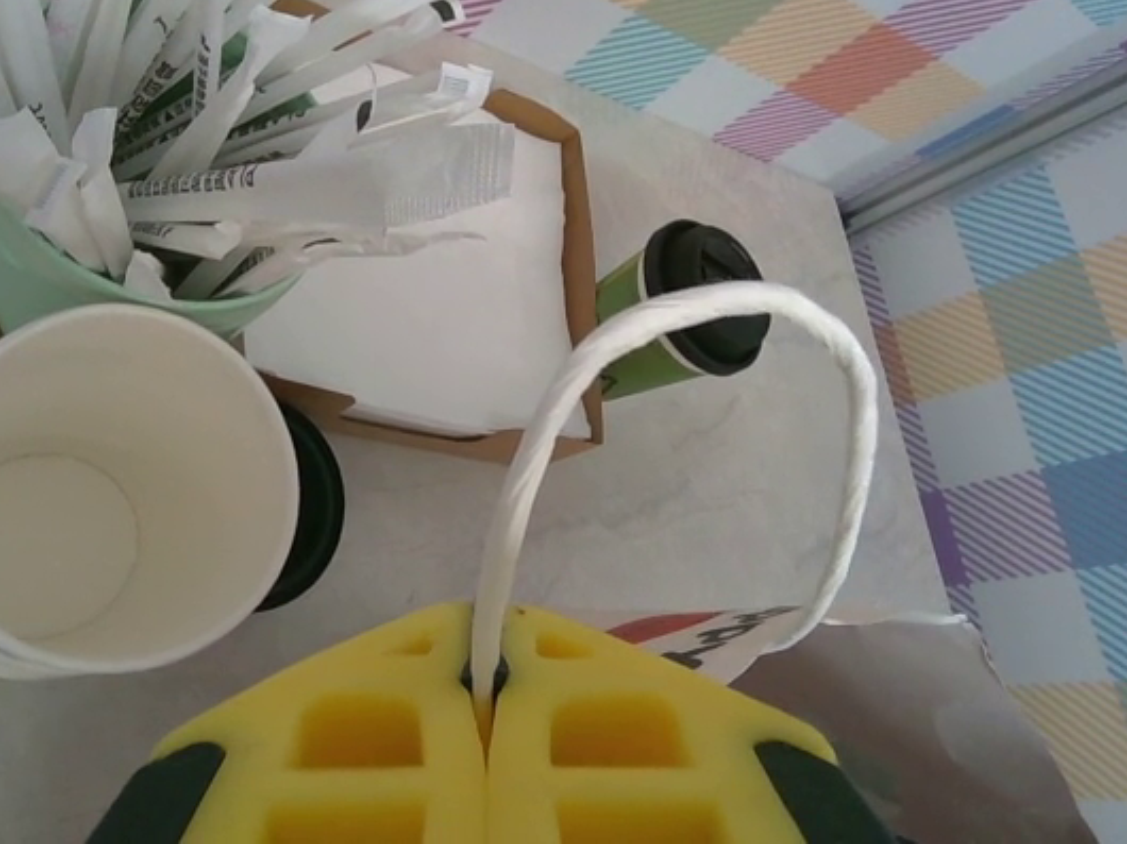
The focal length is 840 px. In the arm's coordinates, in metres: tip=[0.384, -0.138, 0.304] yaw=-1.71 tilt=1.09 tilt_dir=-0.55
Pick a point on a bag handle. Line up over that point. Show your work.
Bag handle: pixel (609, 343)
Where the gripper would land: (3, 744)
Error right in the picture ~ -0.007 m (measured parallel to the ground, though from here the point appears right of the landing spot)
Error up in the picture ~ 0.024 m
Picture right, in the arm's axes = (cos(yaw), sin(yaw)) = (cos(-1.71), sin(-1.71)) = (-0.139, -0.990)
Picture up, in the arm's axes = (-sin(yaw), cos(yaw)) = (0.990, -0.139)
Move = error right * picture right + error up * picture up = -0.007 * (-0.139, -0.990) + 0.024 * (0.990, -0.139) = (0.025, 0.004) m
Goal = tip + move = (0.384, -0.138) + (0.025, 0.004) = (0.409, -0.134) m
Distance to move = sqrt(0.025**2 + 0.004**2) = 0.025 m
Lined up before the move (within 0.02 m)? 0.025 >= 0.02, so no
